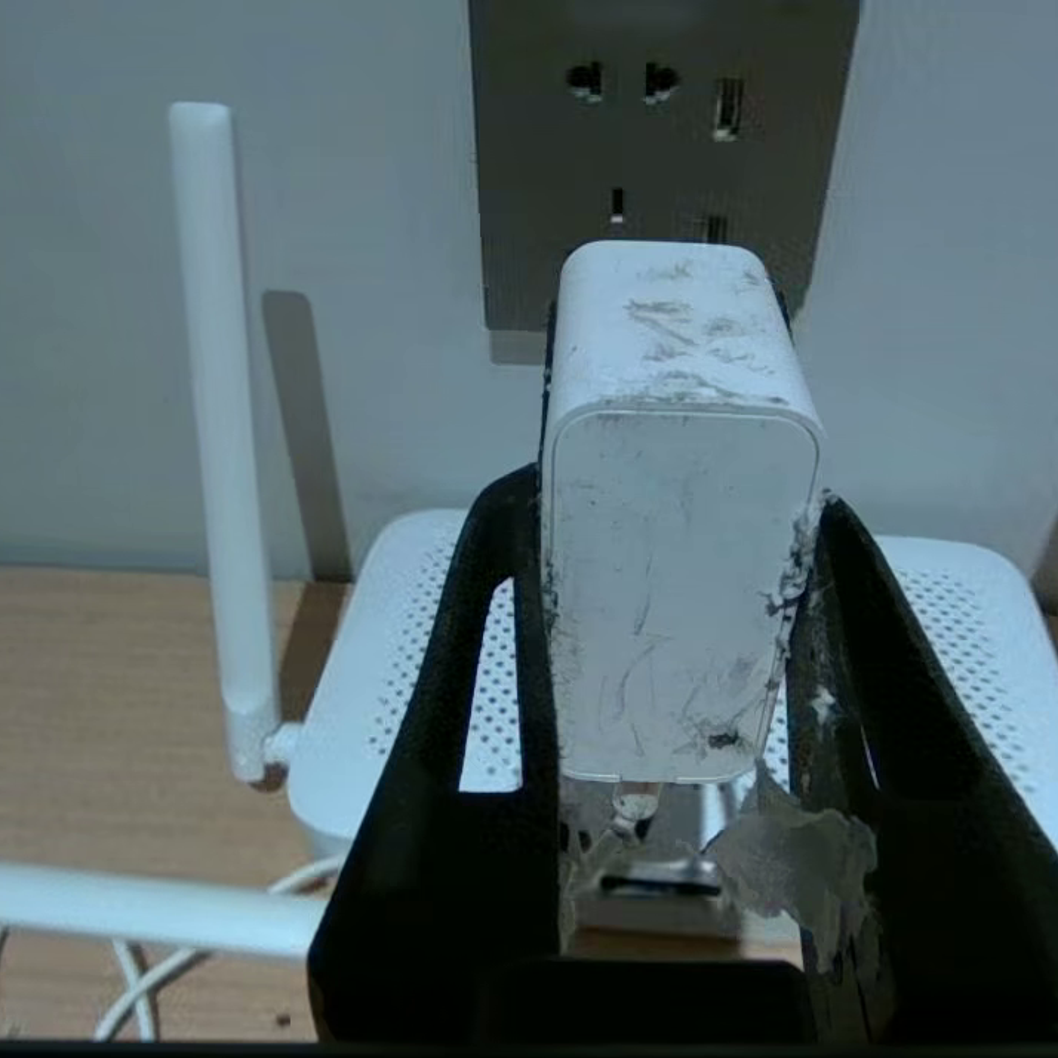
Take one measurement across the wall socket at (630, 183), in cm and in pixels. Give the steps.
Actual size ~ 8.9 cm
Edge pixels: (476, 183), (829, 183)
Apparent size = 829 - 476 = 353 px
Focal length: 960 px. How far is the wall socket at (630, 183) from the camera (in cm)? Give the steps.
Depth = focal length * actual size / apparent size = 960 * 8.9 / 353 = 24.2 cm
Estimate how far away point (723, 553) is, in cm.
10.6
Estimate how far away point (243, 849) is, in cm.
27.2
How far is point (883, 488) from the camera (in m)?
0.331
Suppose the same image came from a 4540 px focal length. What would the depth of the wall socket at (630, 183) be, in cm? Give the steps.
Depth = focal length * actual size / apparent size = 4540 * 8.9 / 353 = 114.5 cm
